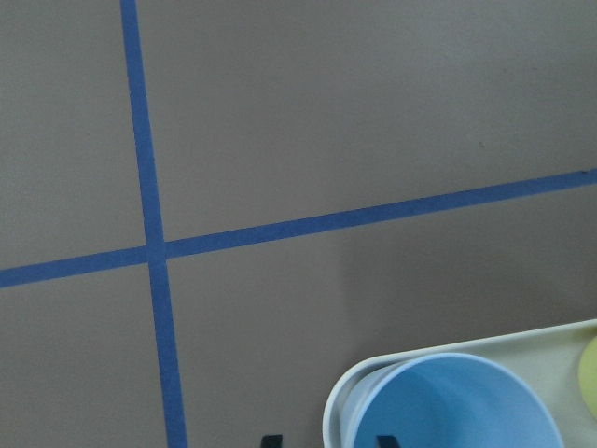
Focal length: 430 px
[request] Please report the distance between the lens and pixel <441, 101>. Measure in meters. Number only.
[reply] 0.278
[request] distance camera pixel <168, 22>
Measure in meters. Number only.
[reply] 0.283
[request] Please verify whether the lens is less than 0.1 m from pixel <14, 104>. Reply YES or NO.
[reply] NO
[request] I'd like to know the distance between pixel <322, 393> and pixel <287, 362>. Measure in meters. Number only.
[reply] 0.024
